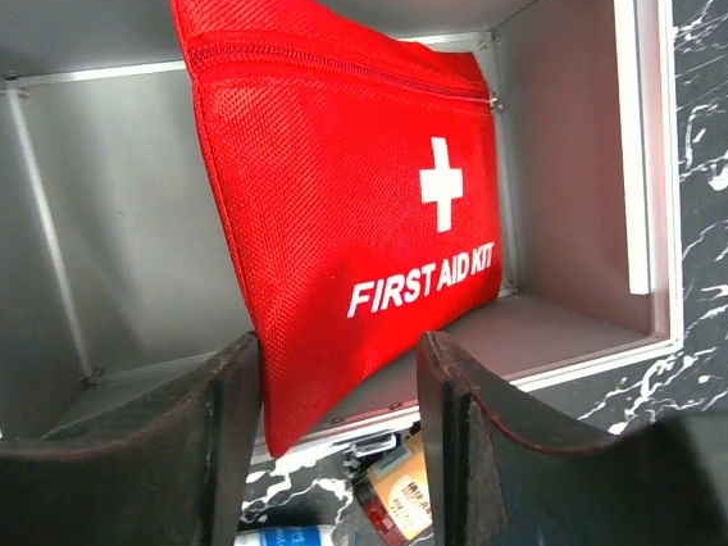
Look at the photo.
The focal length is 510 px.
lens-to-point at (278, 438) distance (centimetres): 14.6
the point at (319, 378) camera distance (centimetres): 15.7
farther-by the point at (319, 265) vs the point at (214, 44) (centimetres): 2.9
